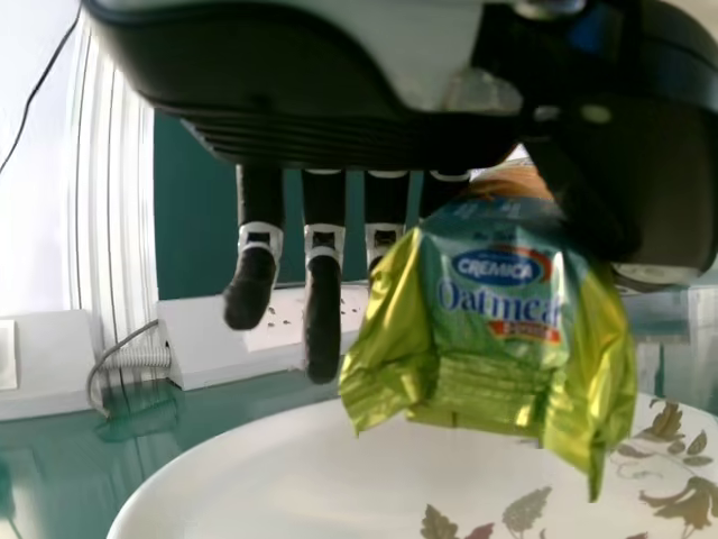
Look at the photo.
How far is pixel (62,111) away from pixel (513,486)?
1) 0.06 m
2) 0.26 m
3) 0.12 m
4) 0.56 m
4
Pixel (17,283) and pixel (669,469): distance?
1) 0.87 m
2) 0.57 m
2
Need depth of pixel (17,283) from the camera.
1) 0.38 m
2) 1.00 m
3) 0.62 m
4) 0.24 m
1
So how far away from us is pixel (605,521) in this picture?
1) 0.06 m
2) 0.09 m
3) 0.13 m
3
